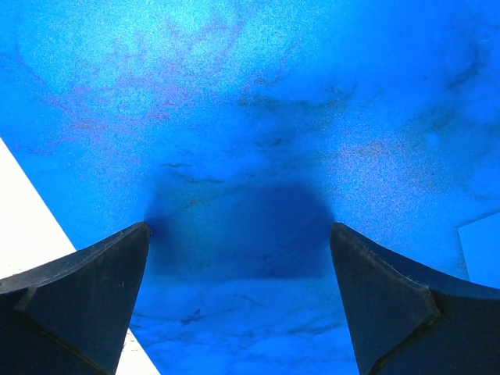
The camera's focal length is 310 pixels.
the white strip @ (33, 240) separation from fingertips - 10.4 centimeters
